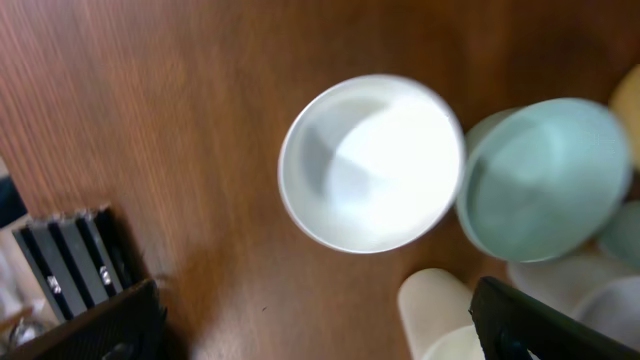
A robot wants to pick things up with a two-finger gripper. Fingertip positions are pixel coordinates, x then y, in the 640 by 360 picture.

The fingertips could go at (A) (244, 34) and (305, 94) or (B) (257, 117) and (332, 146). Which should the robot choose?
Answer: B

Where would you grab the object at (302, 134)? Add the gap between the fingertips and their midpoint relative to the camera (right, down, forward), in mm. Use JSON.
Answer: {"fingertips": [[397, 137], [445, 101]], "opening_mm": 40, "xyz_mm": [69, -42, 224]}

